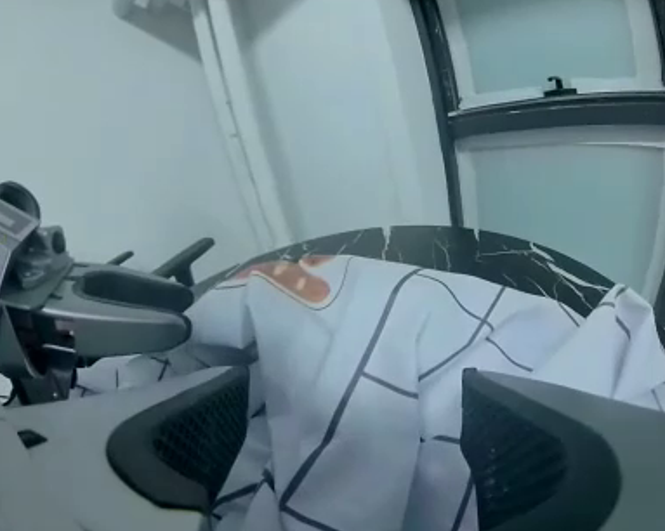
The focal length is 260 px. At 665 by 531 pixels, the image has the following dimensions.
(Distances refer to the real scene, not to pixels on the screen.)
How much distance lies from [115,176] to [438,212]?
1.47 metres

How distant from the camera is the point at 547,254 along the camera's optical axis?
0.30 meters

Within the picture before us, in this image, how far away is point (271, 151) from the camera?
119.7 centimetres

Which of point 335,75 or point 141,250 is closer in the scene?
point 335,75

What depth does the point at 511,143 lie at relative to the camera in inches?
30.94

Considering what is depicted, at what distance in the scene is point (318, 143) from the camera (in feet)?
3.35

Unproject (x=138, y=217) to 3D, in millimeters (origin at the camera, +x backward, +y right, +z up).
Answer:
(-1124, -959, 215)

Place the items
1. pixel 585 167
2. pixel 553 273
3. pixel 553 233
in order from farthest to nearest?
1. pixel 553 233
2. pixel 585 167
3. pixel 553 273

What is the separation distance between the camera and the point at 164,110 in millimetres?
1092

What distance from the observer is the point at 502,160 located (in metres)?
0.84

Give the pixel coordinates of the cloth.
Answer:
(386, 337)

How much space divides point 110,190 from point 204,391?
1438 mm

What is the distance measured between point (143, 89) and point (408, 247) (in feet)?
4.87

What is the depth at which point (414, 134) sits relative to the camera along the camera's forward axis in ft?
2.50

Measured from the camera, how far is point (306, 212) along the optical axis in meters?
1.30

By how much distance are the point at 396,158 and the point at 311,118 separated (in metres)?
0.42

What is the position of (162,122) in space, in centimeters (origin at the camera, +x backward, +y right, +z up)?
(-110.5, -88.5, 70.9)

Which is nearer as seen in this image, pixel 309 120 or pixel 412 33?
pixel 412 33
